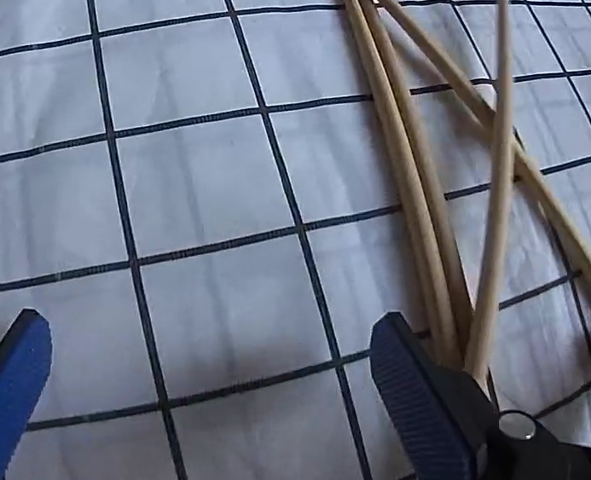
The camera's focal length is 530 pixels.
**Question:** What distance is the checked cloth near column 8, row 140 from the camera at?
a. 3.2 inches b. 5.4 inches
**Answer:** b.

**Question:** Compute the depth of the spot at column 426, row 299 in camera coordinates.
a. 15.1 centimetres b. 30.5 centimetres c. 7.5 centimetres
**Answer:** a.

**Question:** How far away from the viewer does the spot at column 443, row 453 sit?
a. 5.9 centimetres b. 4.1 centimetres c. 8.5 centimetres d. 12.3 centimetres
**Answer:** c.

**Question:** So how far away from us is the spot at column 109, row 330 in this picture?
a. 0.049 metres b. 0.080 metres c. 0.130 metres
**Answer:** c.

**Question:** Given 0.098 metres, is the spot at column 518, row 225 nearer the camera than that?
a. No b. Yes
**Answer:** a.

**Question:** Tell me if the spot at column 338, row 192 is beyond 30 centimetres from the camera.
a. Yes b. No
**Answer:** b.

